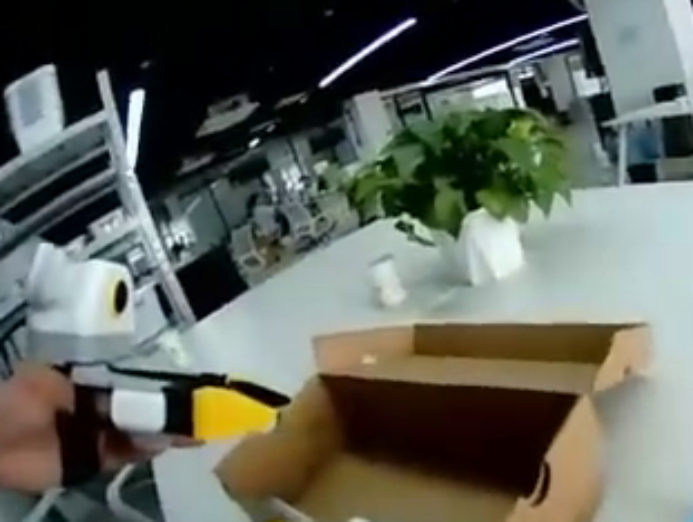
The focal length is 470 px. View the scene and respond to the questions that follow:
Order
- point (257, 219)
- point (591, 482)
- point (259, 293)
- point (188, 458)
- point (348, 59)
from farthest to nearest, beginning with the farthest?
point (257, 219) → point (348, 59) → point (259, 293) → point (188, 458) → point (591, 482)

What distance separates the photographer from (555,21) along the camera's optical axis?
511.7cm

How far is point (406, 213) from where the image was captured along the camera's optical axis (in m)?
0.762

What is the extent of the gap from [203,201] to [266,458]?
6144mm

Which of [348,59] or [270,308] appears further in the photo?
[348,59]

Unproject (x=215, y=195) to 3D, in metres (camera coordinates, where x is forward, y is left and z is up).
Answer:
(6.190, 1.819, 0.894)

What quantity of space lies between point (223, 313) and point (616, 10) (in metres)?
5.299

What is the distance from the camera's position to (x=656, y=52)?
13.315 ft

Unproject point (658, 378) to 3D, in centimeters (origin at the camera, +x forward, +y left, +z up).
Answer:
(34.4, -27.6, -10.4)

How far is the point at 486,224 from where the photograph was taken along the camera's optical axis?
73.8 centimetres

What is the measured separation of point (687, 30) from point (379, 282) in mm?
5457

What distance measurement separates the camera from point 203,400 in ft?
0.809

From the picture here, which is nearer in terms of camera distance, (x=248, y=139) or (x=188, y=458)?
(x=188, y=458)

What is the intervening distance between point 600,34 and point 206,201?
210.81 inches

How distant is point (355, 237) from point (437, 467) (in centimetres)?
149.9

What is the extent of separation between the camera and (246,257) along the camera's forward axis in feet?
18.127

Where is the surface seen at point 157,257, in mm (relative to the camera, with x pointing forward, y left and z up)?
(2125, 917, 38)

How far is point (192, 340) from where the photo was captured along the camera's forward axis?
1.414m

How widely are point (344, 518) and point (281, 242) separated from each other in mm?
5644

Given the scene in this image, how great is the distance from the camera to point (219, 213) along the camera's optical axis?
20.308ft

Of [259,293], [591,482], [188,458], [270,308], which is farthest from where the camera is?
[259,293]

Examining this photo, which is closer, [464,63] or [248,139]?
[464,63]

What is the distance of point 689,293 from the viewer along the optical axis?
445mm
